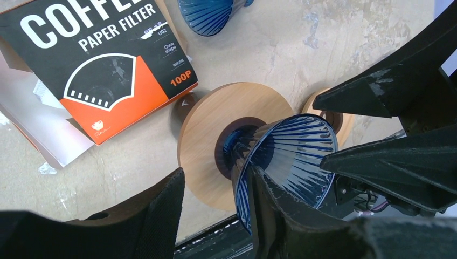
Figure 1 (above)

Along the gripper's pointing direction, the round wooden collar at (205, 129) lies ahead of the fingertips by five centimetres.
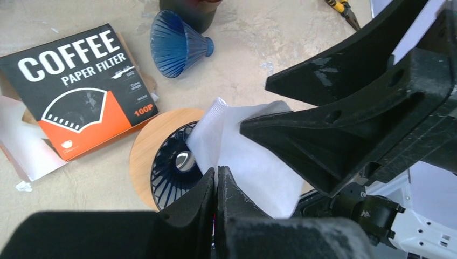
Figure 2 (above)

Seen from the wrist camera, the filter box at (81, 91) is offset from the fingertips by eighteen centimetres left.
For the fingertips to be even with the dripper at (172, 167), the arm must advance six centimetres.
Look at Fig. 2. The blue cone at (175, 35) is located thirty centimetres from the end effector's fingertips.
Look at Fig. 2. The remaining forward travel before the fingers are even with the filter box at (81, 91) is fifteen centimetres.
